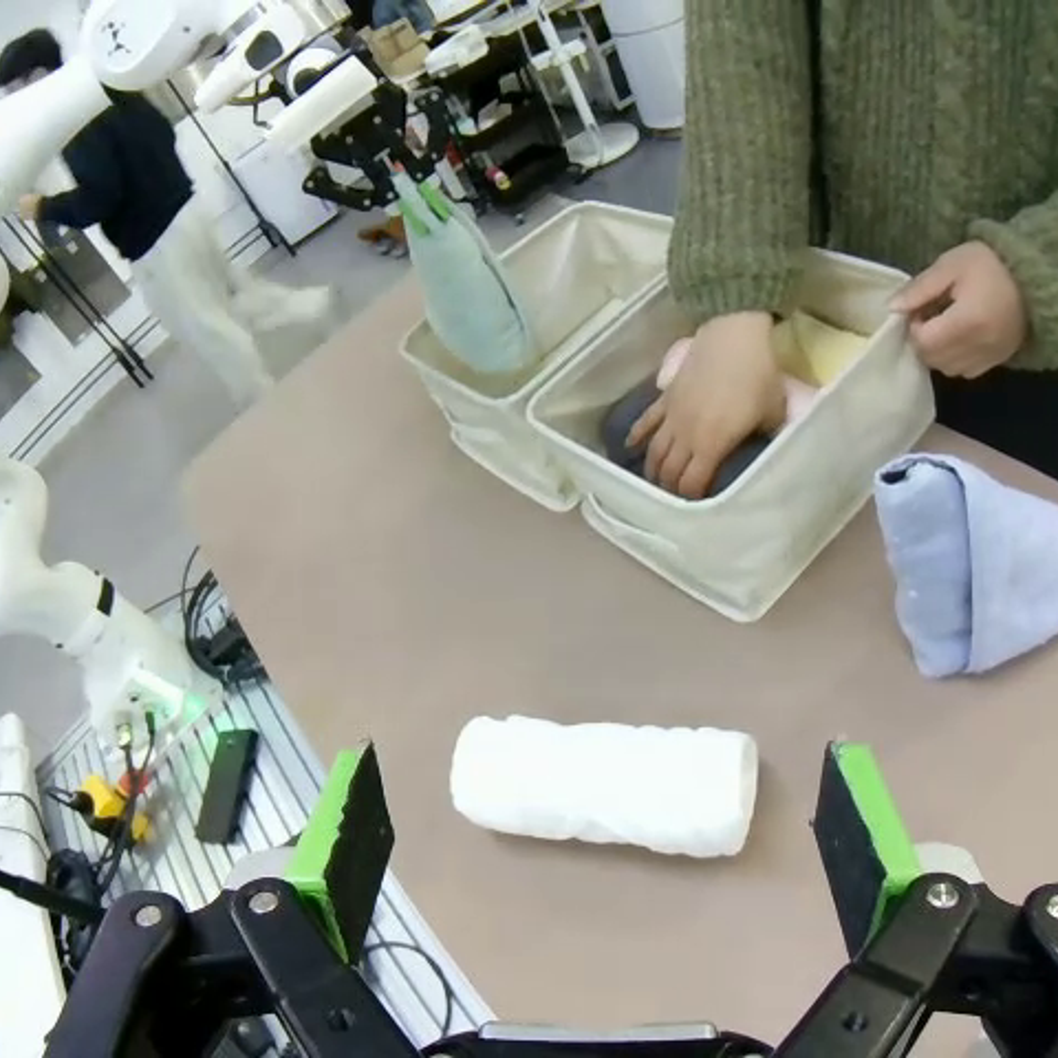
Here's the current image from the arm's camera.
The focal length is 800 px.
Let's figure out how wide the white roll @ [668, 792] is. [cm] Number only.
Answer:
8.2
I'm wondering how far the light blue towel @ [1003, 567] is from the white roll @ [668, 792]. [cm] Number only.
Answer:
25.0
